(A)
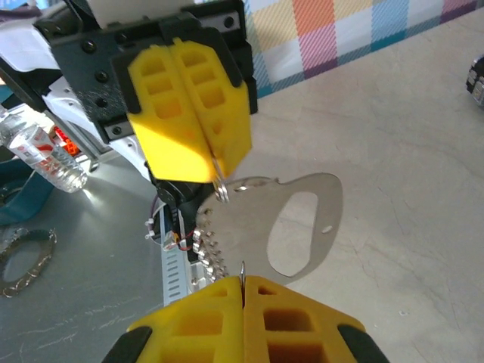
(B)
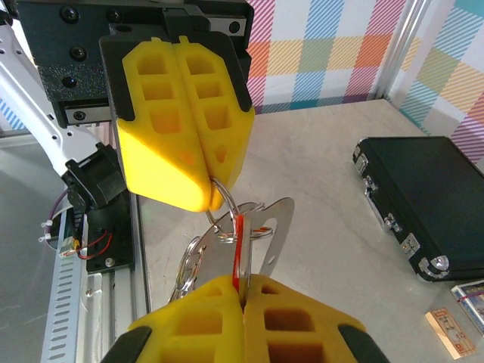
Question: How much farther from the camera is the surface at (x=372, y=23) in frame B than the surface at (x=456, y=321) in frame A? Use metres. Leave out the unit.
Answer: 0.423

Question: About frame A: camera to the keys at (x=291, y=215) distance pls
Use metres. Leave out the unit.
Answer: 0.471

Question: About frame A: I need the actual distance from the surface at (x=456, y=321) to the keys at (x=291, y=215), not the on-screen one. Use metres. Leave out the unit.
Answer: 0.236

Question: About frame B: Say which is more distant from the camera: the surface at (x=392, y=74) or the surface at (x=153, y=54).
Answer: surface at (x=392, y=74)

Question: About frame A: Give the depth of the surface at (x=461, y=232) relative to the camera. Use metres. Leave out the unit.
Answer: 0.378

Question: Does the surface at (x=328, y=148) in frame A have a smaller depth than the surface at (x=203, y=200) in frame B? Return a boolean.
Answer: False

